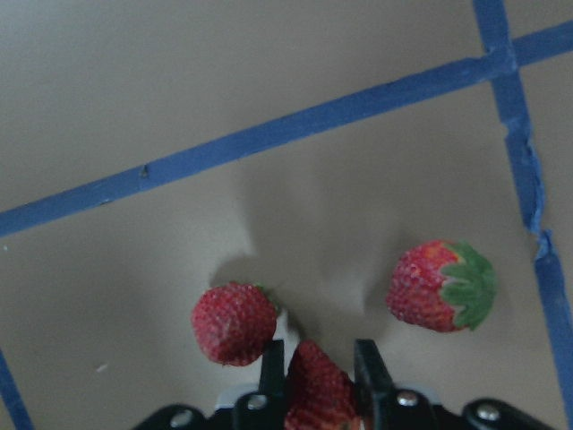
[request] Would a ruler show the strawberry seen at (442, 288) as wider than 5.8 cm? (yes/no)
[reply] no
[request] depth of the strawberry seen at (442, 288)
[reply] Approximately 0.133 m.
